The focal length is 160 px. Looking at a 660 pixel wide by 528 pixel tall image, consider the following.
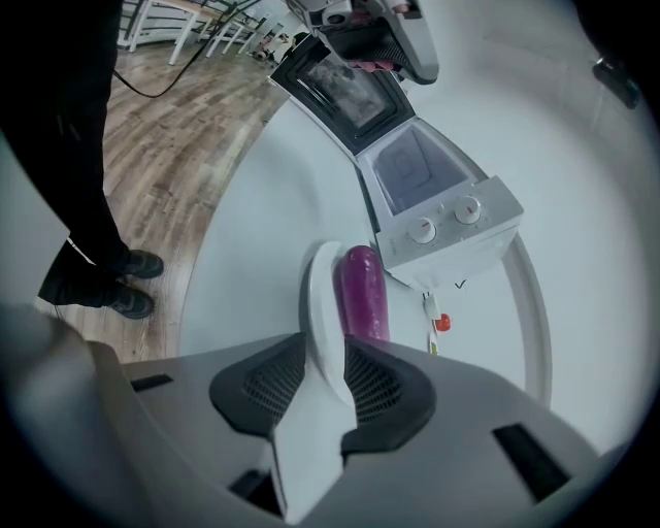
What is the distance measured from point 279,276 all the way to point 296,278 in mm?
17

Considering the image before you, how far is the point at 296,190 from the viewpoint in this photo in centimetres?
19.1

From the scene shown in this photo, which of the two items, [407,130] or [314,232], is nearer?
[314,232]

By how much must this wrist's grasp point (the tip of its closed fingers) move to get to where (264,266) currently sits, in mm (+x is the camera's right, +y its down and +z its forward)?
(-45, -48, 14)

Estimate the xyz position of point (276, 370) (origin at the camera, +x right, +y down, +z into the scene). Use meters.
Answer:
(-0.029, 0.062, 0.074)

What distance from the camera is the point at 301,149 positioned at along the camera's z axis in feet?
0.81

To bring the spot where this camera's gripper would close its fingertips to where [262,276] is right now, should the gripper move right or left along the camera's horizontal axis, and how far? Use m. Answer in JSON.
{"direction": "left", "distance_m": 0.045}

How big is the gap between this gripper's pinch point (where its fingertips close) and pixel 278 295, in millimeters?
44

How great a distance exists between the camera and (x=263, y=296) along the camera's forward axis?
0.11 m

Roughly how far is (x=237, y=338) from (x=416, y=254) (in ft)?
0.82

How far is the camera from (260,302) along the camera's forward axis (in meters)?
0.11

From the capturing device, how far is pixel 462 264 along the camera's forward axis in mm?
246

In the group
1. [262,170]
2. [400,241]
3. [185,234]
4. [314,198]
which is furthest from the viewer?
[185,234]

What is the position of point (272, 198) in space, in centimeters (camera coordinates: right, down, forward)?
(-6.0, -6.6, 15.5)

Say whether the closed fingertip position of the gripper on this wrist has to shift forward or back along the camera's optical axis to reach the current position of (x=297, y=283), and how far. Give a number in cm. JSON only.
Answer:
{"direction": "forward", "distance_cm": 3.4}

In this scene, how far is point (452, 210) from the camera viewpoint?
19.9 centimetres

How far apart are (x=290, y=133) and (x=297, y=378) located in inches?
14.12

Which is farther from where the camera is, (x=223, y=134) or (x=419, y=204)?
(x=223, y=134)

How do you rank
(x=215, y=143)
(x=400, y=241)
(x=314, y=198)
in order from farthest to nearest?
1. (x=215, y=143)
2. (x=400, y=241)
3. (x=314, y=198)

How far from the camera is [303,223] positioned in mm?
178

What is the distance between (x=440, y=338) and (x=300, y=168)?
48.31 inches

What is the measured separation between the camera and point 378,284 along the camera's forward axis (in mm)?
137

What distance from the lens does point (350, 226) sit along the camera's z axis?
0.27 metres

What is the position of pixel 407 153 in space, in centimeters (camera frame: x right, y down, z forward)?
(27.8, -37.8, 45.0)

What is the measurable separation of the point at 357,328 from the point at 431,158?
1.832ft

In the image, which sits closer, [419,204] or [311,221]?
[311,221]

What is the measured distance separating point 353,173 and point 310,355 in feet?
1.53
